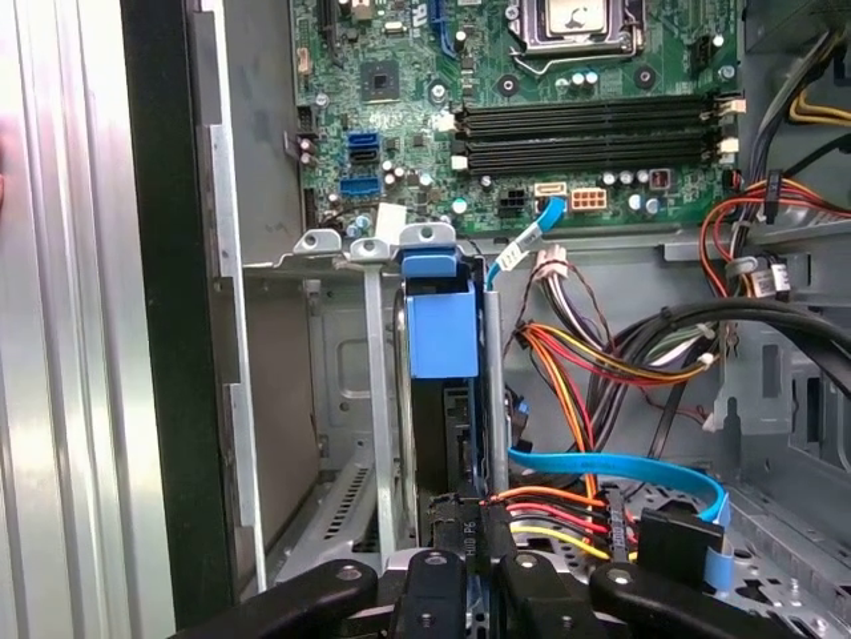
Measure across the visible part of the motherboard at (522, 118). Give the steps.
Physical span ≈ 23.7 cm
Edges: (299, 118), (734, 118)
Span in the image = 734 − 299 = 435 px
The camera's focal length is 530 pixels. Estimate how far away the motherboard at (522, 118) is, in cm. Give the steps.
Distance = focal length × physical span ÷ span in the image = 530 × 23.7 ÷ 435 = 28.9 cm
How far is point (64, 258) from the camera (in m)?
0.33
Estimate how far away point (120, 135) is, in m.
0.32
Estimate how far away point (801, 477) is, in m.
0.25
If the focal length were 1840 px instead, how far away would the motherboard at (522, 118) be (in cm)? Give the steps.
Distance = focal length × physical span ÷ span in the image = 1840 × 23.7 ÷ 435 = 100.2 cm
